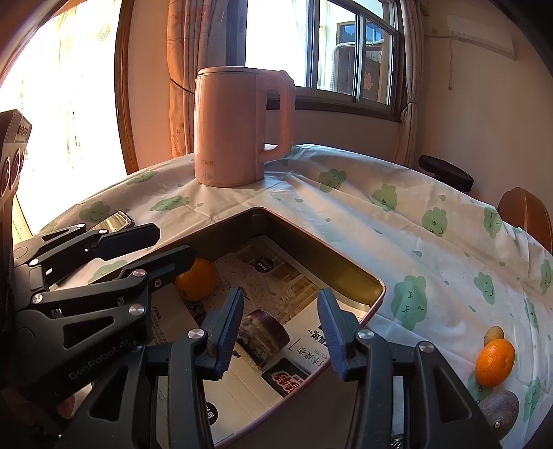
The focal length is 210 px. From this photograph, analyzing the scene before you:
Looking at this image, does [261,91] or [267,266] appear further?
[261,91]

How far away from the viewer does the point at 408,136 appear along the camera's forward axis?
169.5 cm

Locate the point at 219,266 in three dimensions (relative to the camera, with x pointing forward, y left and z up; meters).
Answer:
(0.208, 0.060, -0.029)

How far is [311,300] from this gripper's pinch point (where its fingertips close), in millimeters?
59

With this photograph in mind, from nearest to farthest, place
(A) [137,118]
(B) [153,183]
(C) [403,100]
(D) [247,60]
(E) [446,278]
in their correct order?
(E) [446,278] → (B) [153,183] → (A) [137,118] → (D) [247,60] → (C) [403,100]

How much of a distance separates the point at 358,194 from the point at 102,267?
1.241ft

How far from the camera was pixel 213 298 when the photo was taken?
176 millimetres

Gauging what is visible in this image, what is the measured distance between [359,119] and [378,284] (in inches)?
68.39

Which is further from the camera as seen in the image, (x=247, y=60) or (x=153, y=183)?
(x=247, y=60)

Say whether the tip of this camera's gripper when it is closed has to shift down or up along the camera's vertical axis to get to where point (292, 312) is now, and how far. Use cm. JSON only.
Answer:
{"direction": "down", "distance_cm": 2.5}

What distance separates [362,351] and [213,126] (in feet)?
1.17

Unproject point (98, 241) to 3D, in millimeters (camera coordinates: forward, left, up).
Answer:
(106, 123, -2)

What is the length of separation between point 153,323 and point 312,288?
14.6 centimetres

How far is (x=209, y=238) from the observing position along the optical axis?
0.19 meters

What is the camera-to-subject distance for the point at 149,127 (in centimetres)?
74.5

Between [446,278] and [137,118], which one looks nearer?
[446,278]

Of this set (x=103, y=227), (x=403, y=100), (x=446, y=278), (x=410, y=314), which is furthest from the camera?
(x=403, y=100)

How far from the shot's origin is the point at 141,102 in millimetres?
655

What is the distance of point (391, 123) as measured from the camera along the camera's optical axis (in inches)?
65.29

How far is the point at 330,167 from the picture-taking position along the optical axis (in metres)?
0.36

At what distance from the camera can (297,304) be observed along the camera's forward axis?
0.574 ft

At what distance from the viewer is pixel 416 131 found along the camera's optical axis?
5.932 ft

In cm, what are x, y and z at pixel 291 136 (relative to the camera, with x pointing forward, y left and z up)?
(32.8, -2.1, 17.0)

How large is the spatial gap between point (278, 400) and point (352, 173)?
1.123 feet

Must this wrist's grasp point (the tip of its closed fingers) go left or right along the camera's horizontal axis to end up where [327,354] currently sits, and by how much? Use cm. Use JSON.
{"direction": "right", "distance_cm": 3.4}

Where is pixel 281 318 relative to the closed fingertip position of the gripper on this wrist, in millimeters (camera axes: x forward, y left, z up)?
(34, -1, -29)

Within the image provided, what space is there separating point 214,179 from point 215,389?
32.5 cm
